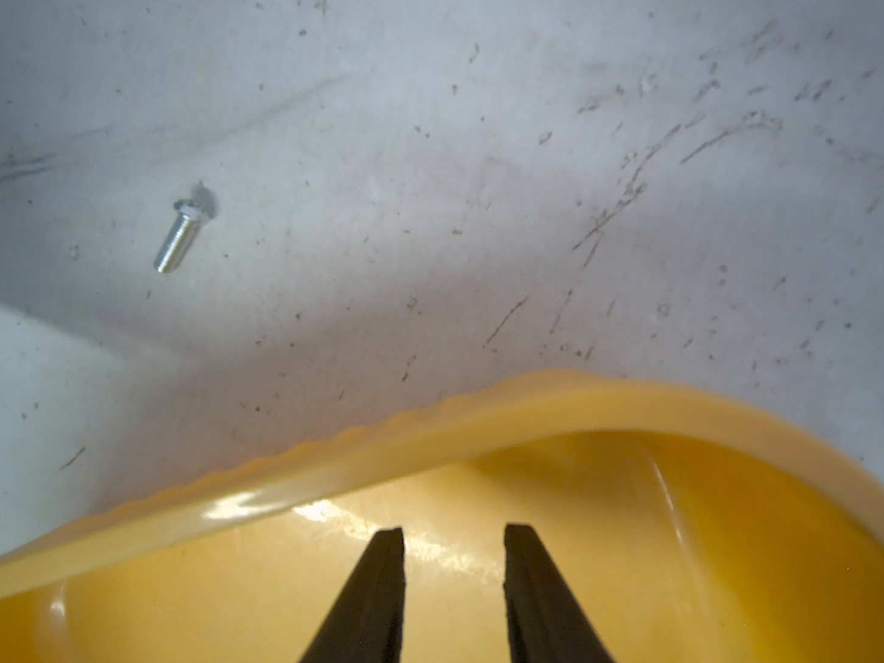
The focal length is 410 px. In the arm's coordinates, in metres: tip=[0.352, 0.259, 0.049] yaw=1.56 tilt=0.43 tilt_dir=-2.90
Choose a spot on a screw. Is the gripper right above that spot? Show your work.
Screw: pixel (188, 221)
Going straight down, the gripper lands at: (463, 492)
Offset right in the image ~ -0.084 m
Offset up in the image ~ 0.077 m
Image right, in the arm's axes = (cos(yaw), sin(yaw)) = (cos(1.56), sin(1.56)) = (0.011, 1.000)
Image up, in the arm's axes = (-sin(yaw), cos(yaw)) = (-1.000, 0.011)
Move = offset right * image right + offset up * image up = -0.084 * (0.011, 1.000) + 0.077 * (-1.000, 0.011) = (-0.078, -0.083) m
Goal = tip + move = (0.352, 0.259) + (-0.078, -0.083) = (0.274, 0.176) m
Length of the move = sqrt((-0.078)**2 + (-0.083)**2) = 0.114 m
Lined up (within 0.02 m)? 0.114 >= 0.02, so no
